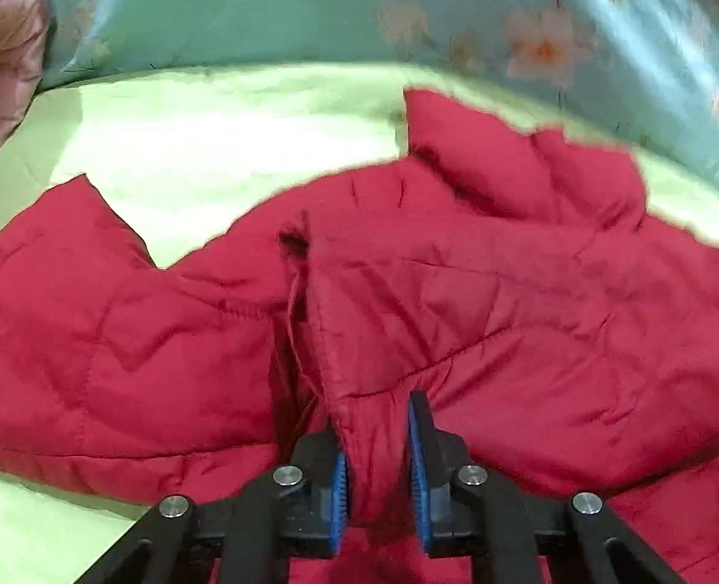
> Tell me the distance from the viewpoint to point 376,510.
about 98 mm
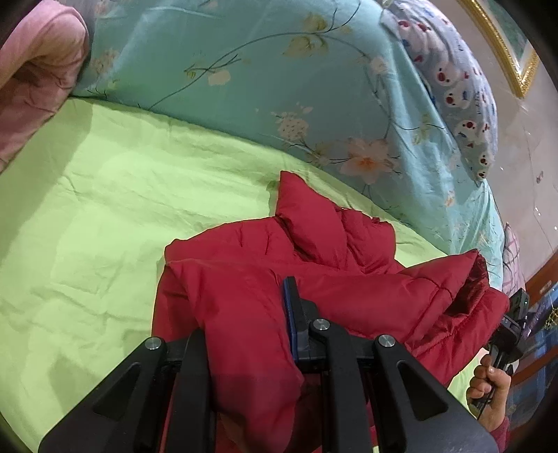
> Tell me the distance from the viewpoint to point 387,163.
about 341 mm
